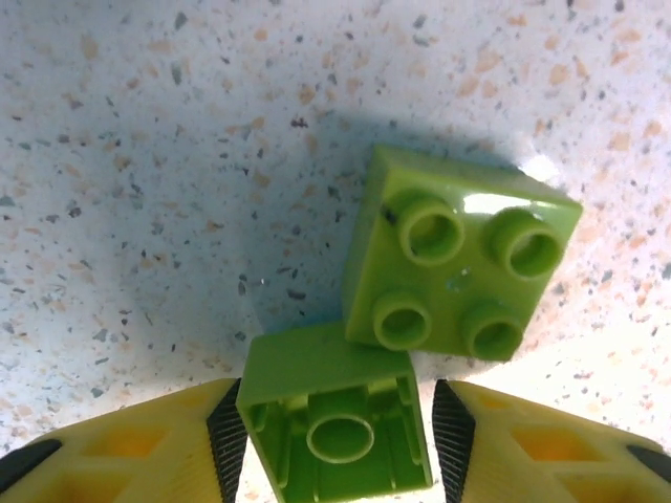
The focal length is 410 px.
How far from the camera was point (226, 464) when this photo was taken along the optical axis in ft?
0.254

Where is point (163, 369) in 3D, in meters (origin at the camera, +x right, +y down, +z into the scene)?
(-0.041, 0.028, 0.097)

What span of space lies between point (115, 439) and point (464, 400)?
2.42 inches

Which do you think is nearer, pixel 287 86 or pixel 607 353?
pixel 287 86

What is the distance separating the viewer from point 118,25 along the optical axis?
66mm

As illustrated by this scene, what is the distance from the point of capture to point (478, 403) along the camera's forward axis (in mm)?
76

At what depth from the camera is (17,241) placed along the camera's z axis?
0.268 feet

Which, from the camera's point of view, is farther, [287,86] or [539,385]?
[539,385]

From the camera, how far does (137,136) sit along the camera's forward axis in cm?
7.4

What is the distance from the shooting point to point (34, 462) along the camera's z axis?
5.7 cm

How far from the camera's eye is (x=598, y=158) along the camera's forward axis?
78 mm

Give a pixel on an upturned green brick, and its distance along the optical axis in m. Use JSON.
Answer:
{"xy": [336, 419], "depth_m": 0.079}

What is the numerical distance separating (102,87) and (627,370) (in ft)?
0.432

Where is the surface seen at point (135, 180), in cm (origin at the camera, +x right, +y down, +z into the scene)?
(-3.8, -1.3, 7.7)

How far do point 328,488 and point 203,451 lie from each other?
3.1 centimetres

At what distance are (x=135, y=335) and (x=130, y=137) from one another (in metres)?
0.045

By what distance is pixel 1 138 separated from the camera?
0.073 m
